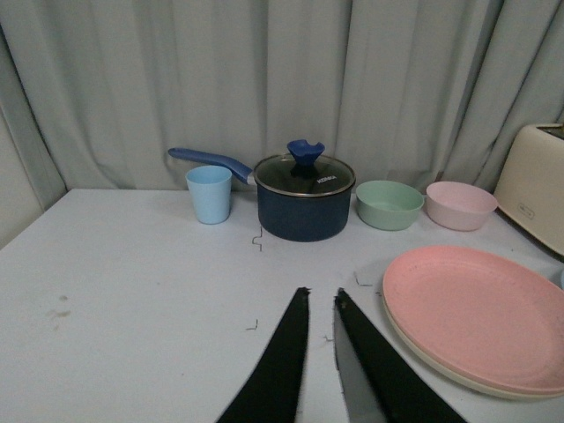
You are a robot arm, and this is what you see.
<question>Find a pink plate. Give the pixel, then the depth in inches. Don't guess: give 'absent' if it isn't shown.</question>
<answer>(479, 313), 17 inches</answer>
<question>What is the distance between the camera and pixel (486, 76) (inches)? Round it. Just the number.</question>
<answer>23</answer>
